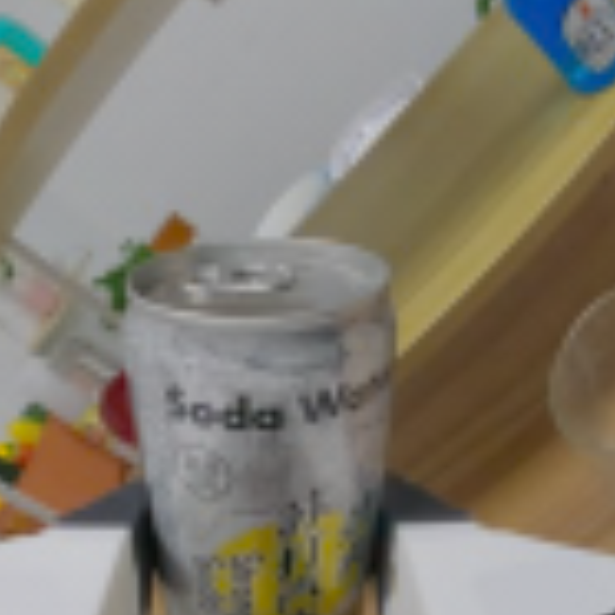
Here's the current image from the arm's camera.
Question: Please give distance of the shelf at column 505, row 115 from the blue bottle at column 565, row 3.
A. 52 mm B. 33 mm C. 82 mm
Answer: C.

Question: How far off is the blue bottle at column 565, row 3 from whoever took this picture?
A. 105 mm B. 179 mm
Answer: B.

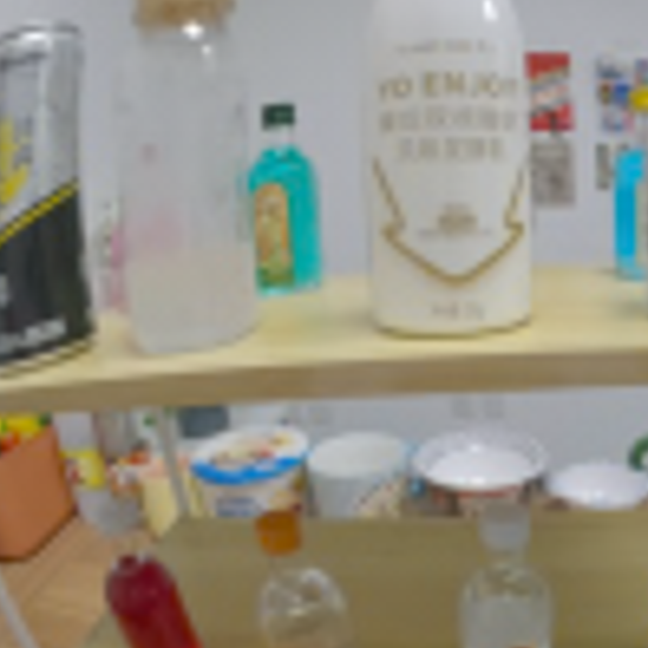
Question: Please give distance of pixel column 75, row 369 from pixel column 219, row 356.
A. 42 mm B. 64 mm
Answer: B.

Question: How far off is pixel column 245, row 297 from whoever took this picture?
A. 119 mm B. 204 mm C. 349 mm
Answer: B.

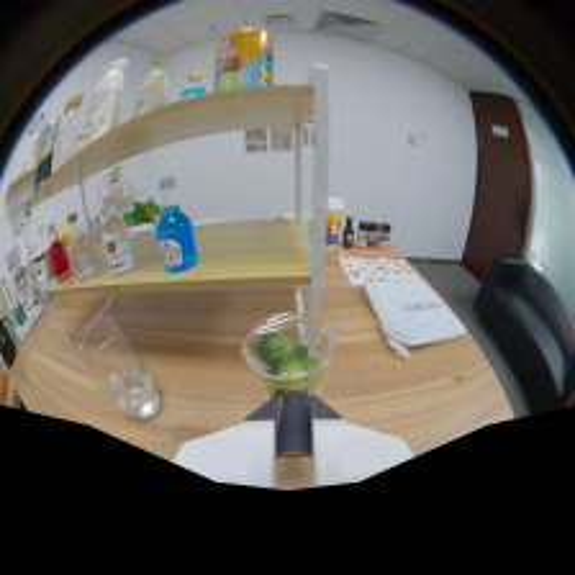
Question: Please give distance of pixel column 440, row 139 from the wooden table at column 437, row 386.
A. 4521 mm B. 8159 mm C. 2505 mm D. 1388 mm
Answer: C.

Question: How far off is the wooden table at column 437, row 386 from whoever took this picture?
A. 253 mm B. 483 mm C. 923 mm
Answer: A.

